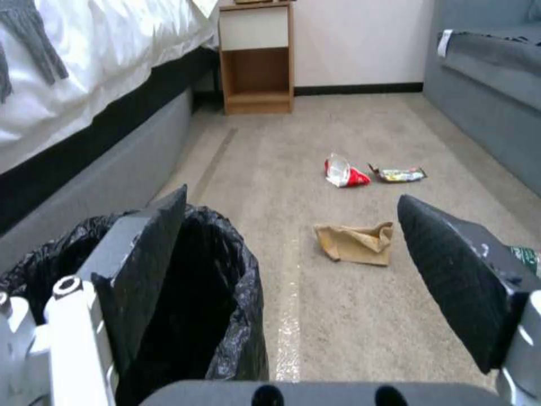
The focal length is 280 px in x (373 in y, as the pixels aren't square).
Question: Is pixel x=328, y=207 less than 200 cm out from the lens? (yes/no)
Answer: yes

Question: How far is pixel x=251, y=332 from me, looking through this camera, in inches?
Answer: 8.4 in

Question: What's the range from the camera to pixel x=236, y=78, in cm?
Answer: 177.7 cm

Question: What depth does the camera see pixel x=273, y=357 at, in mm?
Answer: 506 mm

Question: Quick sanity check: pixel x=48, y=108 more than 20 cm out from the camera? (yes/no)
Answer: yes

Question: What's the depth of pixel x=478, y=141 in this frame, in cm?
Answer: 111.4 cm

